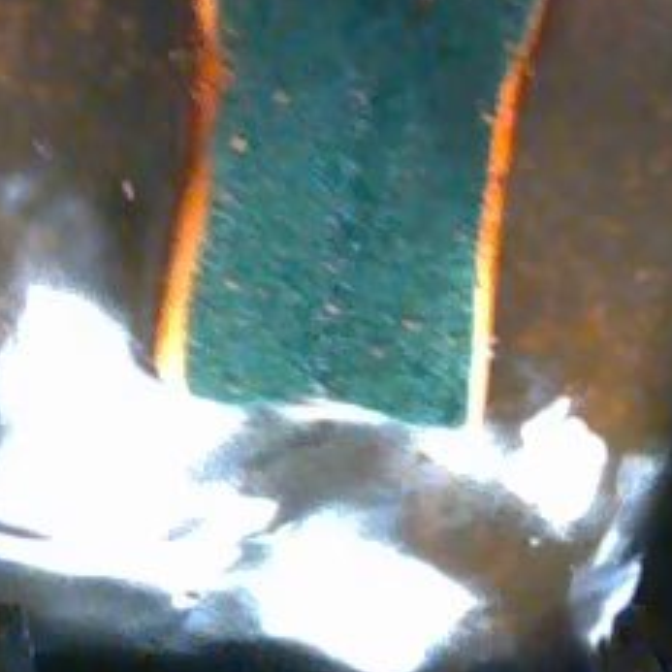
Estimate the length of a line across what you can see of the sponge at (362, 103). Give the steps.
True size ≈ 4.3 cm
Edge pixels: (202, 85), (512, 120)
Size in pixels = √((512 − 202)² + (120 − 85)²) = 312 px
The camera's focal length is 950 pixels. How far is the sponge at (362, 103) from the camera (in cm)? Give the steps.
Depth = focal length × true size / size in pixels = 950 × 4.3 / 312 = 13.1 cm
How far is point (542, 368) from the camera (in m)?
0.172
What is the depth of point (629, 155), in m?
0.162
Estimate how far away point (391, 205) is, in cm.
13.4
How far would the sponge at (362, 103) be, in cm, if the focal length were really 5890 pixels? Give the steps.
Depth = focal length × true size / size in pixels = 5890 × 4.3 / 312 = 81.2 cm
